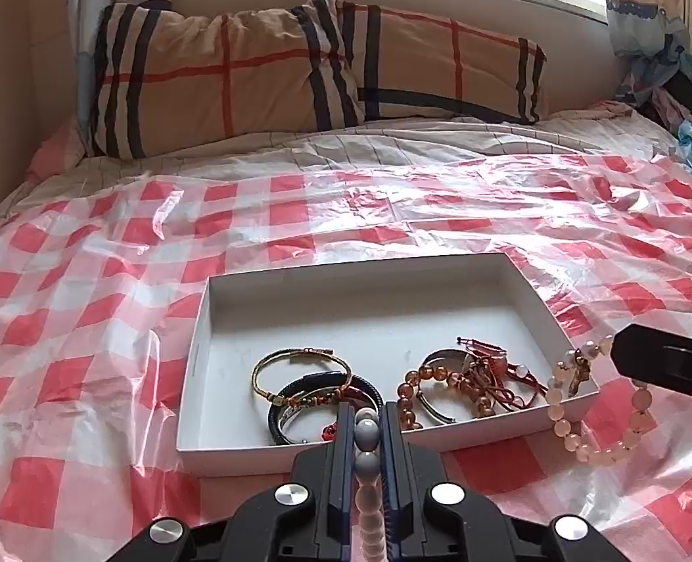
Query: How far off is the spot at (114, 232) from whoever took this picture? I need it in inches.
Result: 21.4 inches from the camera.
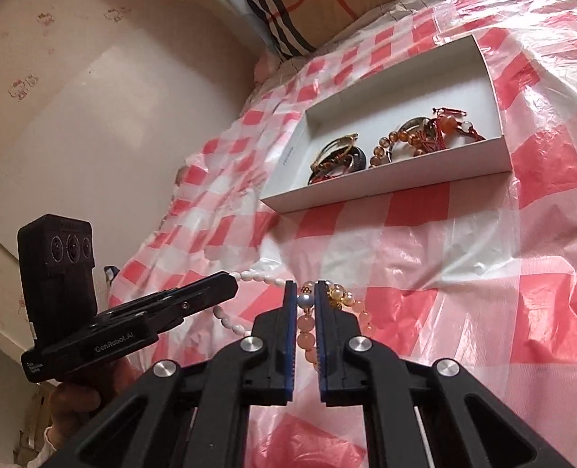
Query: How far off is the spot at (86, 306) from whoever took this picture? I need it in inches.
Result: 6.8 inches from the camera.
